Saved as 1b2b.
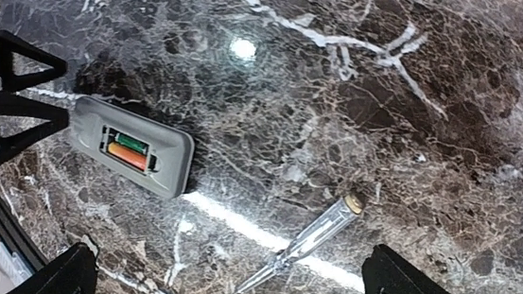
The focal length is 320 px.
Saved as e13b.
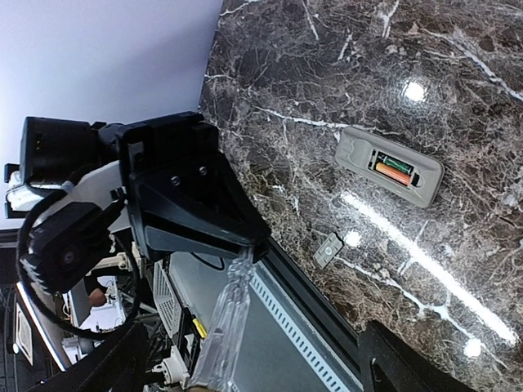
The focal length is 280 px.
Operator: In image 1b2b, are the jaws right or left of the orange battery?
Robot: right
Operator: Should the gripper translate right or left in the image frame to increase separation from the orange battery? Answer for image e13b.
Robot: left
